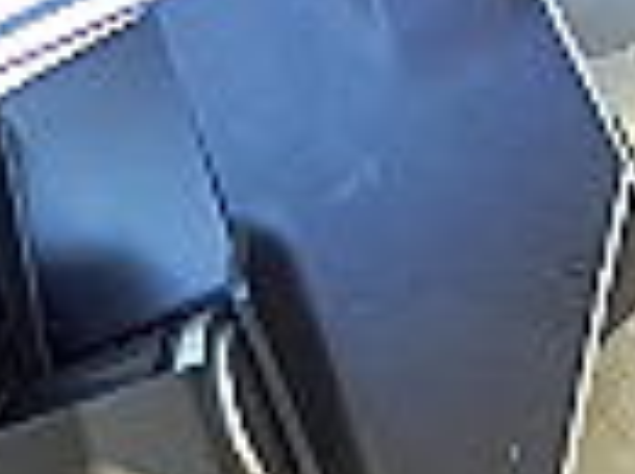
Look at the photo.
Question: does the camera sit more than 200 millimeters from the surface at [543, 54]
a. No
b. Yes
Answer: b. Yes

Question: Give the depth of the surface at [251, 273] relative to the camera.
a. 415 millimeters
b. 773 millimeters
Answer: a. 415 millimeters

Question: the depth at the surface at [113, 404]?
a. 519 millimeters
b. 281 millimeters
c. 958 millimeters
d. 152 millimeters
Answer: b. 281 millimeters

